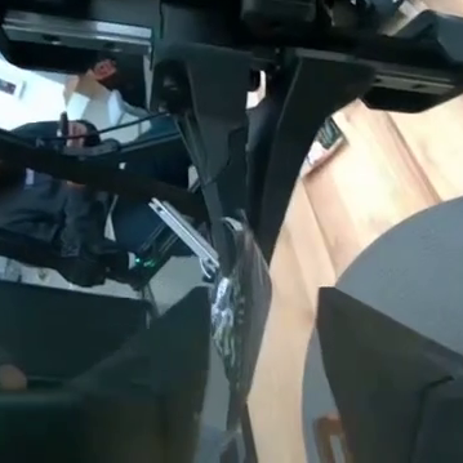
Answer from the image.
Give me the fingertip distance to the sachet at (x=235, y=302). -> 9mm
